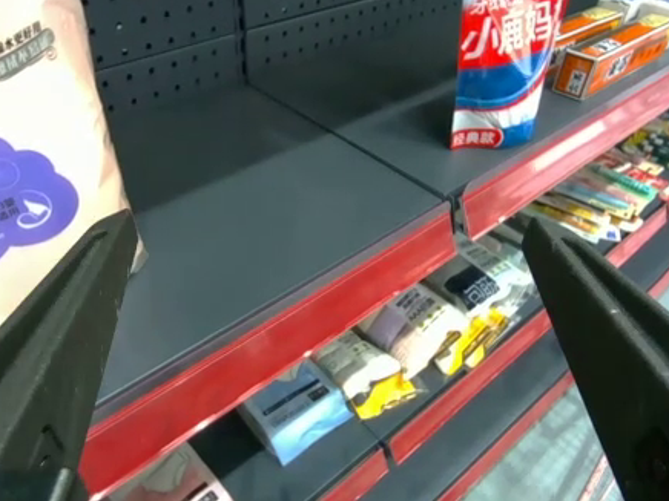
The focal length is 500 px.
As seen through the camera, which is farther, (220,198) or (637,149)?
(637,149)

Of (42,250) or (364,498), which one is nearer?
(42,250)

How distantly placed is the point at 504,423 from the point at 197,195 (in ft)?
3.254

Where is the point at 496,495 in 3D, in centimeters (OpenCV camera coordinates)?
(36.5, 56.0, 118.3)

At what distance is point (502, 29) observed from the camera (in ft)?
1.358

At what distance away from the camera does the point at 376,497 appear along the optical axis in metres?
1.028

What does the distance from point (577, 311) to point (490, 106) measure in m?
0.376

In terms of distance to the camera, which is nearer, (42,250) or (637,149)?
(42,250)

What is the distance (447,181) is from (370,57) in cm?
28.5

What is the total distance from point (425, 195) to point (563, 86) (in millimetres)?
261

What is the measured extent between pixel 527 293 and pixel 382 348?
0.257 meters

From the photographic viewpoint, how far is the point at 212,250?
0.367 meters

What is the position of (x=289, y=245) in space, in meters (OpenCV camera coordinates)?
(-0.035, -0.003, 0.372)

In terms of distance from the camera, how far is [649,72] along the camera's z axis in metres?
0.611

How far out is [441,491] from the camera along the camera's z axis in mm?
1056

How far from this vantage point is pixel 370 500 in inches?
40.38

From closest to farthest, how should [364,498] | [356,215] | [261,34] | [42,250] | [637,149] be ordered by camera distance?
[42,250]
[356,215]
[261,34]
[364,498]
[637,149]

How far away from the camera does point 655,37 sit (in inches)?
24.07

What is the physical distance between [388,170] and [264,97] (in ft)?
0.642

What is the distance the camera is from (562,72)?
0.565 m

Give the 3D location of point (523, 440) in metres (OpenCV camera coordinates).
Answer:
(0.460, 0.468, 1.281)

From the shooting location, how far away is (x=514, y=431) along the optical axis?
45.80 inches

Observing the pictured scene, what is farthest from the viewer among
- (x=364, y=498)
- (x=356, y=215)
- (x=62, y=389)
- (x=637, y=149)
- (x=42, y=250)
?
(x=637, y=149)
